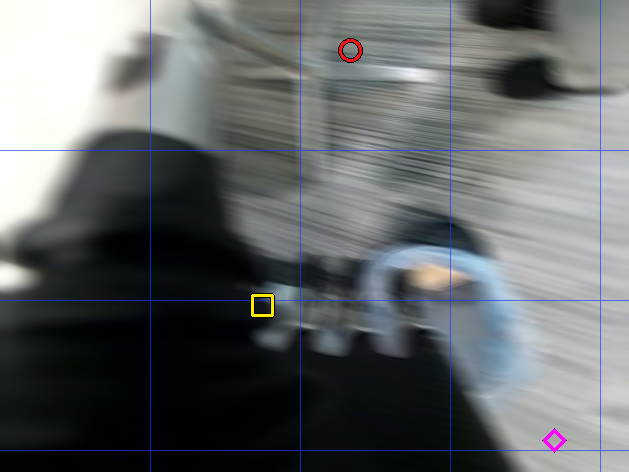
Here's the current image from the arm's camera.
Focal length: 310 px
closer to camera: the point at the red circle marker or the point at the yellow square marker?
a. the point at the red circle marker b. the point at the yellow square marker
b.
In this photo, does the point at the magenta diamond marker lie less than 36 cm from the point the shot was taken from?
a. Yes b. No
b.
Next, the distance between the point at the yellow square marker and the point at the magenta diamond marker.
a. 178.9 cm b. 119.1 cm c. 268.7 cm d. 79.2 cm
d.
